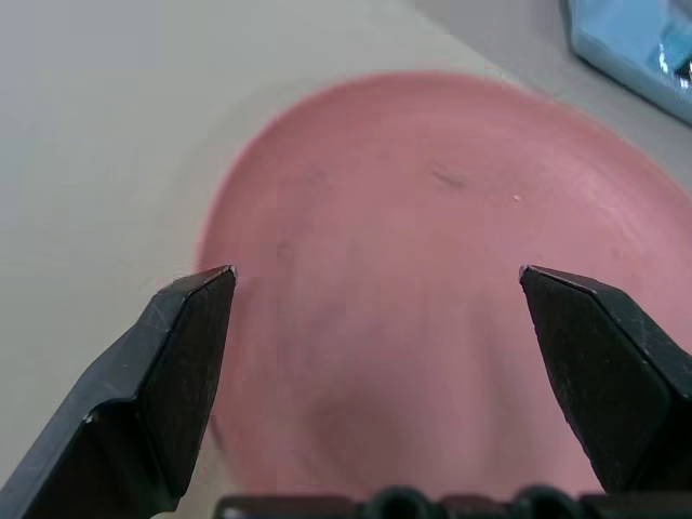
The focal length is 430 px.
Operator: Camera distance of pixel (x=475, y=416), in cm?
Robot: About 12.9 cm from the camera.
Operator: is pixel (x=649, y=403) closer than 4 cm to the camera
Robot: no
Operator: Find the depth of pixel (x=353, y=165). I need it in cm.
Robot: It's about 16.5 cm away.
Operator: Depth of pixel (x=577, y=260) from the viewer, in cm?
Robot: That's 17.5 cm.
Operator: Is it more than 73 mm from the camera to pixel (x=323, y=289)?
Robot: yes
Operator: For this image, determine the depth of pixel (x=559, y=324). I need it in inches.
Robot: Close to 3.5 in.
